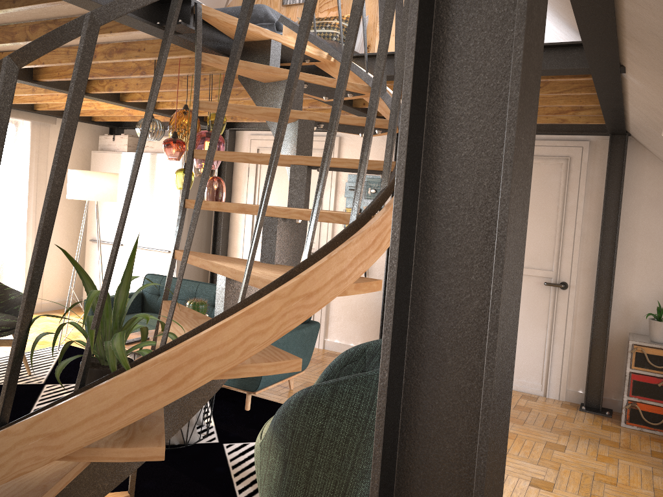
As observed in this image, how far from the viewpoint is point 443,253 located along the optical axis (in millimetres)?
726

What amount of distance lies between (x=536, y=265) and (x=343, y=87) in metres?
3.88

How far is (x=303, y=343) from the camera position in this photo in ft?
15.1

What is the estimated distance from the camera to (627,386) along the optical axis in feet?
14.9

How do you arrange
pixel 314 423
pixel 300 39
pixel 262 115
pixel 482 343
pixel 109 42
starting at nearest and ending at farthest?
pixel 482 343 < pixel 300 39 < pixel 314 423 < pixel 262 115 < pixel 109 42

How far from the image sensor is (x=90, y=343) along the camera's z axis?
61.7 inches

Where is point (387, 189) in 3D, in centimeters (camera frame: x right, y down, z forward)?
(21, -13, 215)

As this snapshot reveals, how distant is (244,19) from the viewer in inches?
65.7

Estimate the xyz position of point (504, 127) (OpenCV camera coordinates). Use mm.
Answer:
(209, -116, 691)

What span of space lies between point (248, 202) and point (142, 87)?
227cm

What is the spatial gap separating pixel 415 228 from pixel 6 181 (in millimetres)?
6769

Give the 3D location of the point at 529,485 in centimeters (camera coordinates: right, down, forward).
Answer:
(119, 157, 345)

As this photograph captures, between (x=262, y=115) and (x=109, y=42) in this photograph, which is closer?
(x=262, y=115)

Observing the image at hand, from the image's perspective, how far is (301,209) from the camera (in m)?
2.22

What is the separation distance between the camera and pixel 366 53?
319 cm

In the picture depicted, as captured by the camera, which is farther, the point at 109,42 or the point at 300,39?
the point at 109,42

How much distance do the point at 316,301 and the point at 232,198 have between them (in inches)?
205

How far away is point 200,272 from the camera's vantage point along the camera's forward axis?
6.85m

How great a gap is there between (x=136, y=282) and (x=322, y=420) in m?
4.90

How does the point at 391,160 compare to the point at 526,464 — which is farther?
the point at 526,464

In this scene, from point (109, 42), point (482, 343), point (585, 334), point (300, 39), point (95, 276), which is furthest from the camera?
point (95, 276)

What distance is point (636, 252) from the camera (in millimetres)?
4840

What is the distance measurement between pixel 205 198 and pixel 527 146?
3.45m
